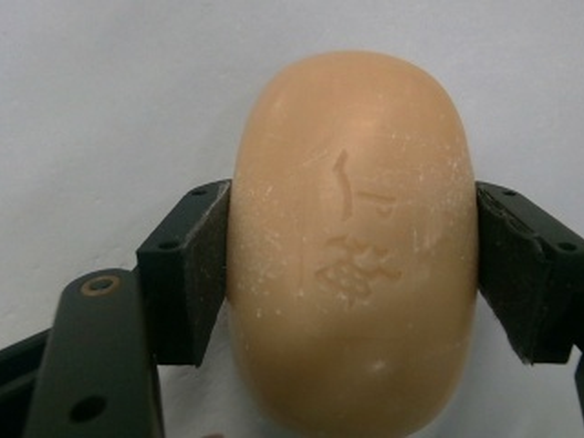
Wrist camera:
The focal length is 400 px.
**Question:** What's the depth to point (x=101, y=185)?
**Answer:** 114 millimetres.

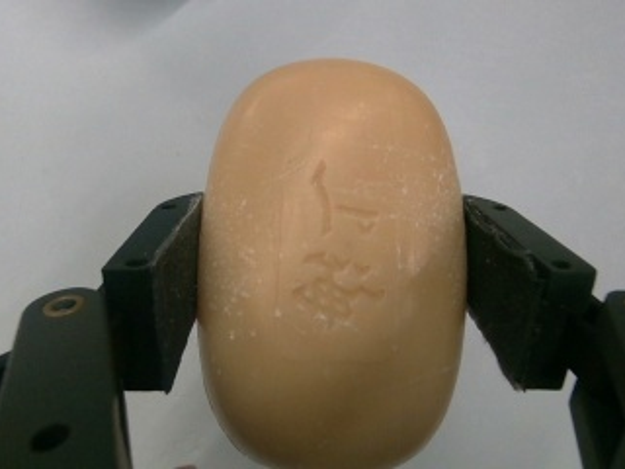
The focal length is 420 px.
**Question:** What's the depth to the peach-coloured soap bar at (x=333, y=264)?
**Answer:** 82 millimetres.

